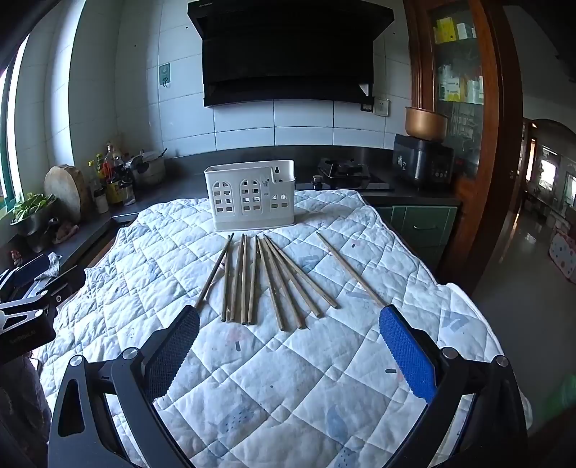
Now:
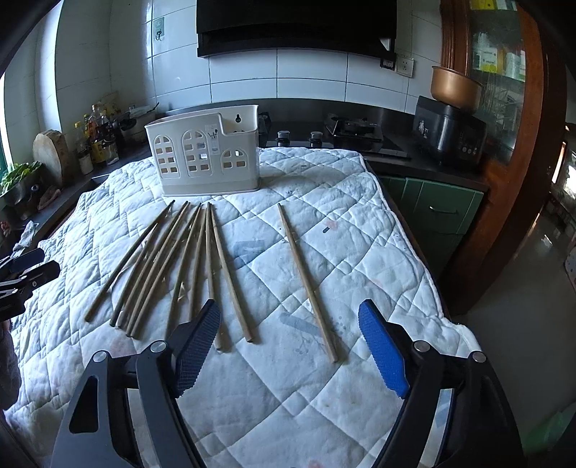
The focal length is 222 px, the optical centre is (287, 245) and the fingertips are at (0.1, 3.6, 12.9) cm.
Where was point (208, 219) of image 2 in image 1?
[270, 245]
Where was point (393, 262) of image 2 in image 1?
[400, 258]
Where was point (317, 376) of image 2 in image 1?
[379, 318]
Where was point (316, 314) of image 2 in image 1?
[366, 288]
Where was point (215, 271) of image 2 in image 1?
[293, 275]
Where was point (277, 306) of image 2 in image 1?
[342, 289]
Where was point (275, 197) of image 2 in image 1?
[310, 228]
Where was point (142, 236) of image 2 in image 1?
[219, 259]
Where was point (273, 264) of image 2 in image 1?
[329, 267]
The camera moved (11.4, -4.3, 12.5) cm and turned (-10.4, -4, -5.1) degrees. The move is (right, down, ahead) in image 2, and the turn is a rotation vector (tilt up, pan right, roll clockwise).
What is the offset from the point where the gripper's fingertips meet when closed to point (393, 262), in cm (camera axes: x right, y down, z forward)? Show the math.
Match in image 1: (400, 258)
Lens distortion: too large to triangulate
Depth ≈ 24.2 cm
Right of the camera ≈ 12.7 cm
Down from the camera ≈ 2.1 cm
Offset = (right, down, depth) - fingertips = (12.7, 2.1, 24.2) - (0.1, 3.6, 12.9) = (12.6, -1.5, 11.3) cm
If I closed now, would that point be between the fingertips? no
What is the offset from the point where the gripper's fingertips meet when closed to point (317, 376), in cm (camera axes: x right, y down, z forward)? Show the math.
Match in image 1: (379, 318)
Lens distortion: large, but it mostly cancels out here
With the camera's turn undone = (379, 318) rotated by (10.4, 4, 5.1) degrees = (388, 285)
Disparity in y = 285 - 376 = -91 px
Pixels from centre = 285 - 245 = 40 px
Depth = (focal length * move down - pixels from centre * move ahead) / disparity = (222 * (-4.3) - 40 * 12.5) / (-91) = (-954.6 - 500) / (-91) = -1454.6 / (-91) = 16.0 cm
Right of the camera ≈ 2.5 cm
Down from the camera ≈ 10.9 cm
Offset = (right, down, depth) - fingertips = (2.5, 10.9, 16.0) - (0.1, 3.6, 12.9) = (2.4, 7.3, 3.1) cm
If I closed now, would that point be between the fingertips? no
